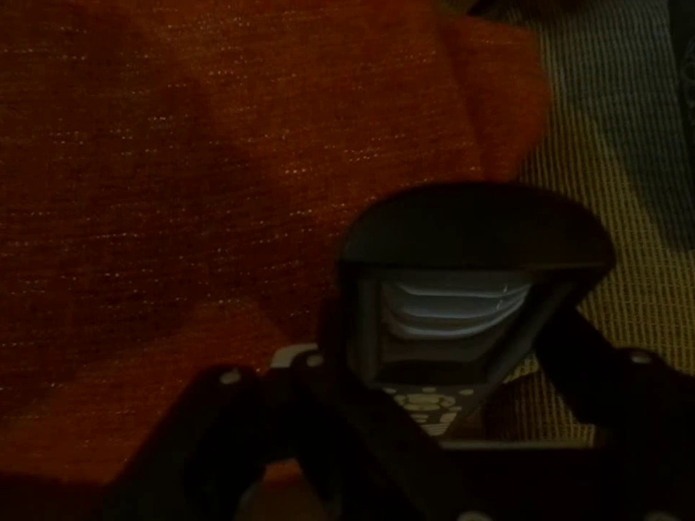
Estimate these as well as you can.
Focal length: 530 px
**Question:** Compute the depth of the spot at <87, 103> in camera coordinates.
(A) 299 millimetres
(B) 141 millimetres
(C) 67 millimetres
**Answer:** A

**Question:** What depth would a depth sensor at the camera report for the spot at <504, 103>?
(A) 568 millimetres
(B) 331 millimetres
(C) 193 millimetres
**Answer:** B

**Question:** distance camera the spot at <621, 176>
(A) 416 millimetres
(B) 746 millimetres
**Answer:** A

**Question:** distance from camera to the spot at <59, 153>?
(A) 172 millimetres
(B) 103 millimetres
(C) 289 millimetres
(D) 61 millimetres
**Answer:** C

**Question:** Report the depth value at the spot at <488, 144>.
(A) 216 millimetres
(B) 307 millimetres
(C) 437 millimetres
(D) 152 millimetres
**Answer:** B

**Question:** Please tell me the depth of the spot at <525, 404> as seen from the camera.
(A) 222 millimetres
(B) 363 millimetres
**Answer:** B

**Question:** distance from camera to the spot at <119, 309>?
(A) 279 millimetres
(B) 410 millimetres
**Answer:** A

